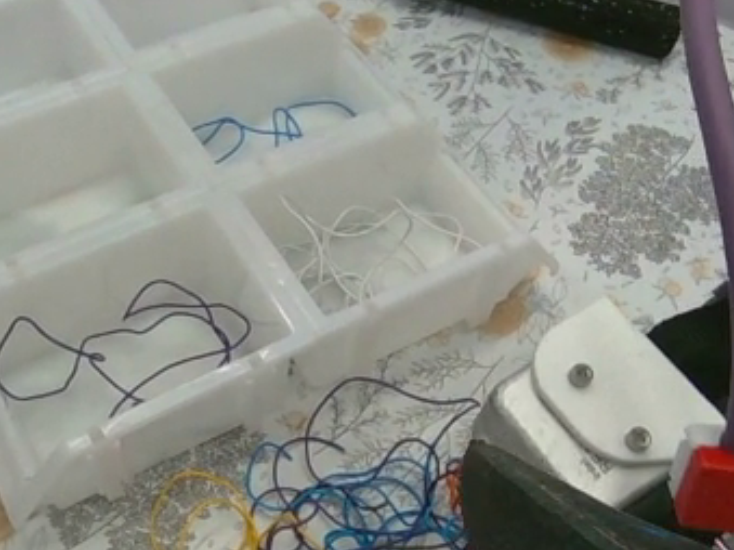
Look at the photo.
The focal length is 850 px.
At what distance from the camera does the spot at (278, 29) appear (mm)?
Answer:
597
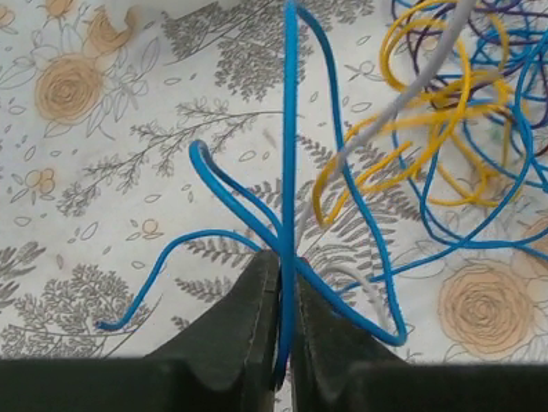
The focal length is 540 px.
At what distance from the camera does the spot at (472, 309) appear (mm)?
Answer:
231
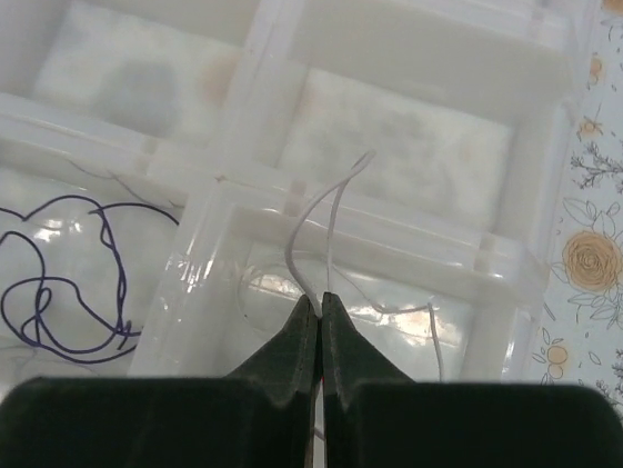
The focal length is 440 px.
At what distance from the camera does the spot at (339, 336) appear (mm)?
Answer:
102
